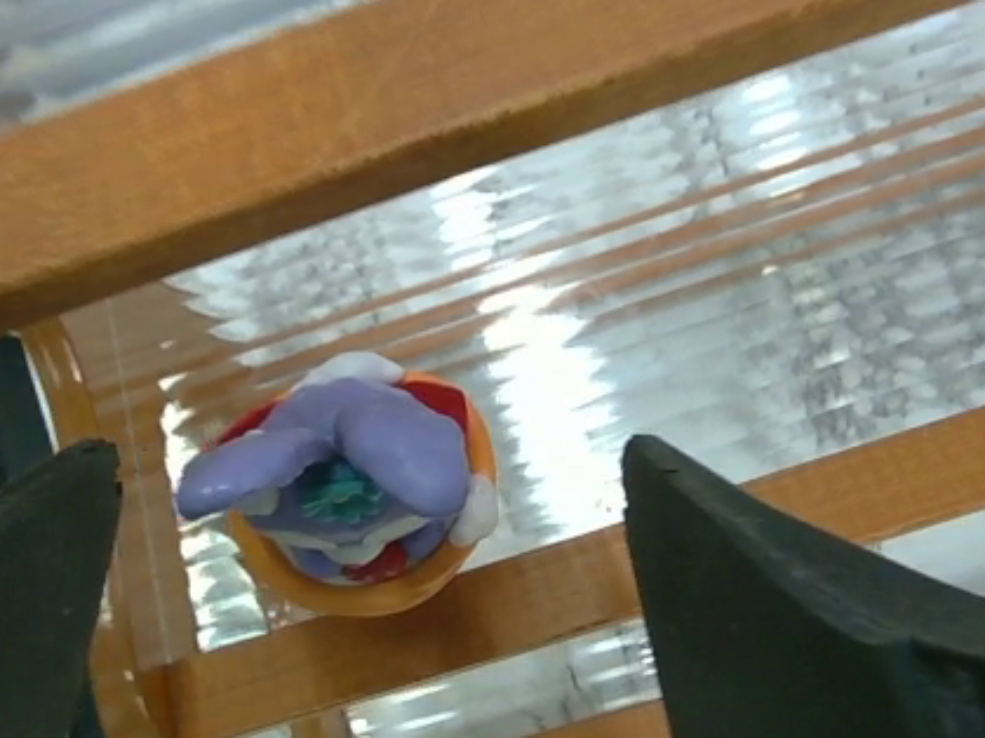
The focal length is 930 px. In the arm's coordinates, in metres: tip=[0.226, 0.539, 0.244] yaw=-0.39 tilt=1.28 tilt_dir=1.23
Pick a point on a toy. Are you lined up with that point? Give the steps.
Toy: pixel (358, 426)
Where the gripper would land if it went straight down: (365, 460)
Gap right in the image ≈ 0.004 m
Gap up in the image ≈ -0.003 m
Image right, in the arm's axes = (cos(yaw), sin(yaw)) = (cos(-0.39), sin(-0.39)) = (0.925, -0.380)
Image up, in the arm's axes = (-sin(yaw), cos(yaw)) = (0.380, 0.925)
Move = gap right · image right + gap up · image up = 0.004 · (0.925, -0.380) + (-0.003) · (0.380, 0.925) = (0.003, -0.004) m
Target = tip + move = (0.226, 0.539) + (0.003, -0.004) = (0.229, 0.535) m
Length of the move = √(0.003² + (-0.004)²) = 0.005 m
Lined up (within 0.02 m)? 0.005 < 0.02, so yes
